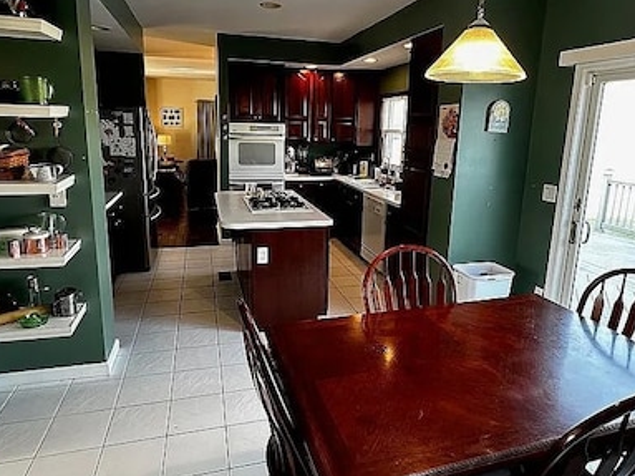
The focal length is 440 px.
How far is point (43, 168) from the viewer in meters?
2.21

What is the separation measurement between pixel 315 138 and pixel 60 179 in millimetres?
3977

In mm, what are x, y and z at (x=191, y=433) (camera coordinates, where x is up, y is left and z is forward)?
(-983, 638, 2302)

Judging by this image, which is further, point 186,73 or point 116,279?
point 186,73

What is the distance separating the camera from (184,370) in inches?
113

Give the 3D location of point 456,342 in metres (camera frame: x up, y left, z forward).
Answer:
(-0.39, -0.53, 1.68)

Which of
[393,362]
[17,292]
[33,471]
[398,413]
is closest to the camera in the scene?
[398,413]

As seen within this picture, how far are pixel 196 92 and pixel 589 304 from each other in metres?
8.52

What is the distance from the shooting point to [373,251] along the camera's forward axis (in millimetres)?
4959

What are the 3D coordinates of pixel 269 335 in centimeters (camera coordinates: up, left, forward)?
(-37, 19, 173)

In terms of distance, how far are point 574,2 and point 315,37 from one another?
3.14 meters

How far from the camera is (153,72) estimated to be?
333 inches

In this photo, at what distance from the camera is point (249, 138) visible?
5402mm

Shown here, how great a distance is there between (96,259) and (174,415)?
1007 millimetres

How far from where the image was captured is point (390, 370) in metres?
1.48

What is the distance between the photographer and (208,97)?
9.55 m

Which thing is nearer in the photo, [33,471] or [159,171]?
[33,471]

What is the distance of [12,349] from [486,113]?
3.38 m

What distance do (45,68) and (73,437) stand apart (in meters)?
1.88

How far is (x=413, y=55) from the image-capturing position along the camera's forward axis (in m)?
3.77

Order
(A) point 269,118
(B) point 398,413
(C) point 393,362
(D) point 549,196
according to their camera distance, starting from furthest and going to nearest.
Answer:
(A) point 269,118 > (D) point 549,196 > (C) point 393,362 > (B) point 398,413

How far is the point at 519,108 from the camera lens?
3141mm

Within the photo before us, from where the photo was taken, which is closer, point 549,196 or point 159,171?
point 549,196
